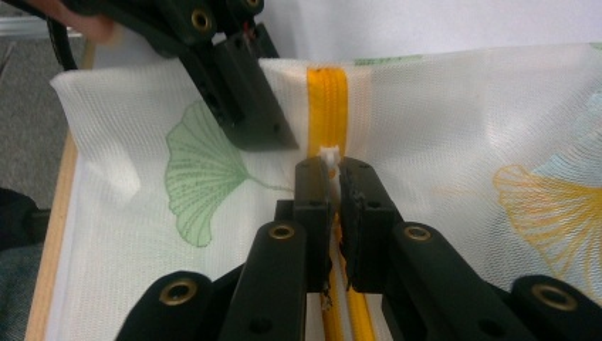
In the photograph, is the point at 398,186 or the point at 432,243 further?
the point at 398,186

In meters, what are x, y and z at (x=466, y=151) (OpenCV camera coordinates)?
(0.071, -0.008, 0.131)

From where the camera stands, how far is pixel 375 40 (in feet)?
0.540

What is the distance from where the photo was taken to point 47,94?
88.7 cm

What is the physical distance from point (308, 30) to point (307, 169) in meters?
0.107

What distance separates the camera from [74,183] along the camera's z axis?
11.9 cm

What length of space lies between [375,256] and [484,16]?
0.170 m

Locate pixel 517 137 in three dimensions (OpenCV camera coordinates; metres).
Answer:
(0.093, -0.014, 0.132)

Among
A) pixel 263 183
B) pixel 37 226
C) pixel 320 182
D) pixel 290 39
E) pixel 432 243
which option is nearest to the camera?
pixel 432 243

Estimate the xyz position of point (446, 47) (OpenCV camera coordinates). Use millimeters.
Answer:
(77, -65, 162)

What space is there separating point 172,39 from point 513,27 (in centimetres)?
18.1

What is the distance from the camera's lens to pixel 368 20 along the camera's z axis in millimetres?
171

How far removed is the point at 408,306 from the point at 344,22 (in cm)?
15.3

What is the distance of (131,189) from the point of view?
0.384 ft

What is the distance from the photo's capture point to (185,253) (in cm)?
11.0

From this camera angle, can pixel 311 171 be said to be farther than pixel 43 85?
No

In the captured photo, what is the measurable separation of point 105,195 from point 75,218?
0.013 metres

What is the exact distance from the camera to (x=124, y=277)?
0.349ft

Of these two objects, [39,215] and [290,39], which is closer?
[290,39]

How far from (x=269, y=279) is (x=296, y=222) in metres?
0.019

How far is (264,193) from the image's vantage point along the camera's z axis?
0.105 metres

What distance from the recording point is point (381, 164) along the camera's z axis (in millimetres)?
124

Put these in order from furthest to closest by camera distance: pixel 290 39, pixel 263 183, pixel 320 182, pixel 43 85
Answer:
pixel 43 85 → pixel 290 39 → pixel 263 183 → pixel 320 182
